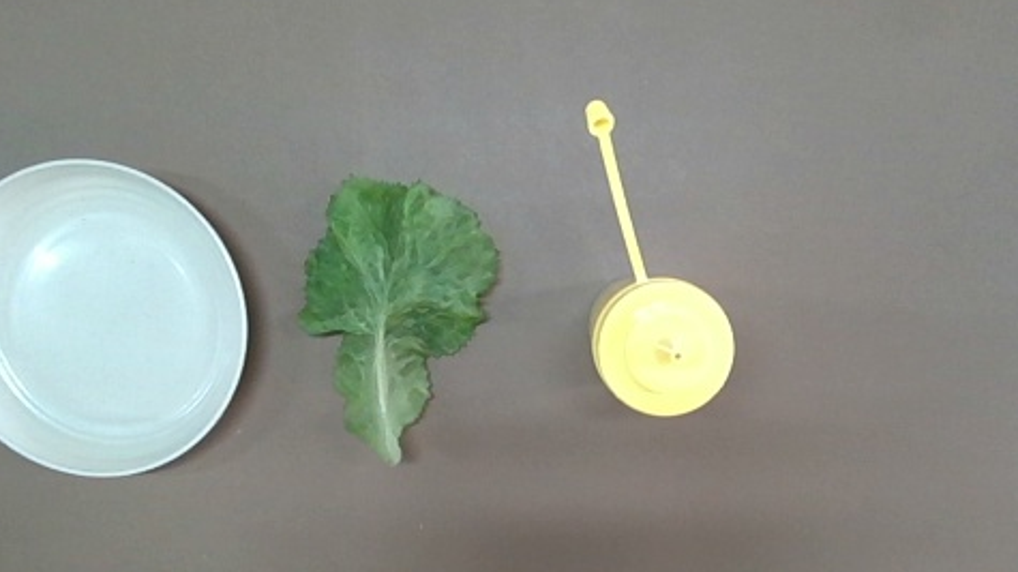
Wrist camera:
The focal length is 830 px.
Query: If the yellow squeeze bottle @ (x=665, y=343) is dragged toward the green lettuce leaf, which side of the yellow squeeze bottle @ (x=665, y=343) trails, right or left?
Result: Right
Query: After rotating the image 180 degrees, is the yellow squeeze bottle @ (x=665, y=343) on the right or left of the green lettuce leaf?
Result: Left
